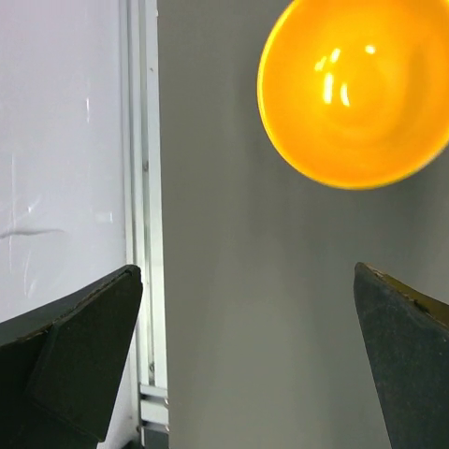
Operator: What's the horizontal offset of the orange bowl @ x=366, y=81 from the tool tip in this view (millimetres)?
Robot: 71 millimetres to the right.
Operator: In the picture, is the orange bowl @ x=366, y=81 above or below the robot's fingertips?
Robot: Above.
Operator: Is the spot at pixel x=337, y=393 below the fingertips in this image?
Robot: Yes.
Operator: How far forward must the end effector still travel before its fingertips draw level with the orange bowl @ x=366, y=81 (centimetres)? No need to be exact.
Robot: Around 12 centimetres.
